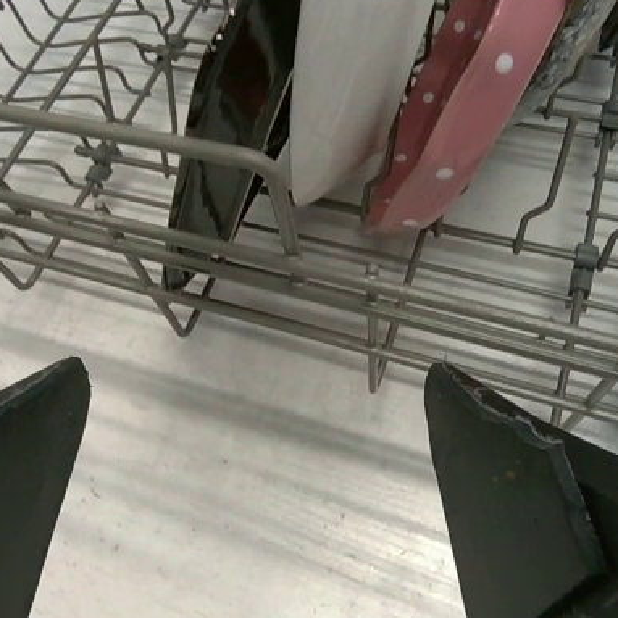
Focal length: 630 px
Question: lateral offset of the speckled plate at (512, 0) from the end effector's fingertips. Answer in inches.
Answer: Right 3.4 inches

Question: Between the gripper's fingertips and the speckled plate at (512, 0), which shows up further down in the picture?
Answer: The gripper's fingertips

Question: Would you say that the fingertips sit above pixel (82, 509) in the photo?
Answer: Yes

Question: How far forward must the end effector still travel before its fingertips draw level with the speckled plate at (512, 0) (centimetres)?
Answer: ~14.2 centimetres

